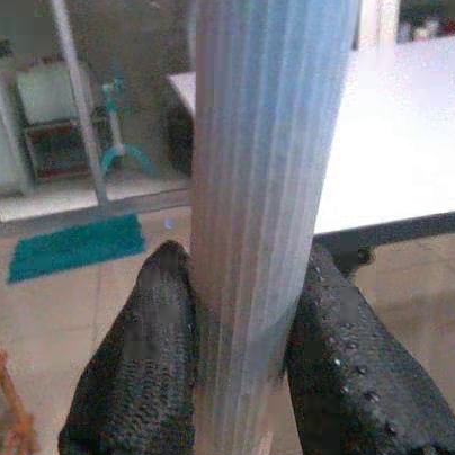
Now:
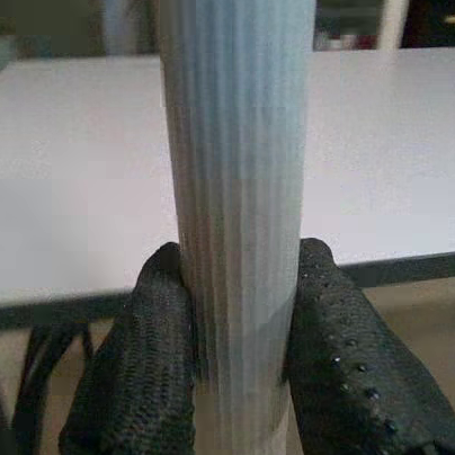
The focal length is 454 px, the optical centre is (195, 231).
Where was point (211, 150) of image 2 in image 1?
moved
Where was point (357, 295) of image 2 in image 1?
on the gripper
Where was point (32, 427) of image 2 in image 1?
hidden
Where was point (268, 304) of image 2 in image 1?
moved
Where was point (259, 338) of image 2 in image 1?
moved
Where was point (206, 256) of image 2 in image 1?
on the gripper
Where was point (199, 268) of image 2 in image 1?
on the gripper
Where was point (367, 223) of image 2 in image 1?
out of view
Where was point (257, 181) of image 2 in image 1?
moved
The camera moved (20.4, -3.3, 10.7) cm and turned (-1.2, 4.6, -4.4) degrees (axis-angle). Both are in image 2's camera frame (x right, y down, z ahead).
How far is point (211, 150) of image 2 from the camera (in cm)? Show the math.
Same point in image 1: it moved, so can't triangulate
Estimated depth ≈ 6.1 cm
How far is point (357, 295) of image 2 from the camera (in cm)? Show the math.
Same point in image 1: it moves with the camera, so can't triangulate
Estimated depth ≈ 7.7 cm
